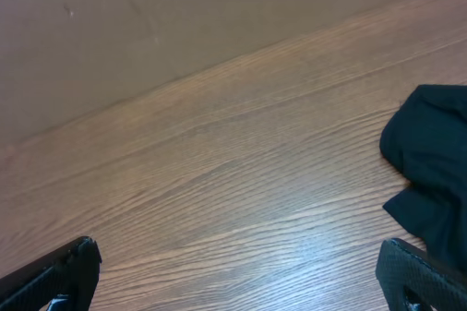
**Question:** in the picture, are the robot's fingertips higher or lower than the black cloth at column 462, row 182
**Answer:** Lower

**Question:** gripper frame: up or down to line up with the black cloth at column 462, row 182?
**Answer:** Down

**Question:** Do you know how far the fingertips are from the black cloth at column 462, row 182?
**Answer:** Approximately 406 millimetres

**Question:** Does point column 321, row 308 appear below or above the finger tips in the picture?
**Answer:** Below

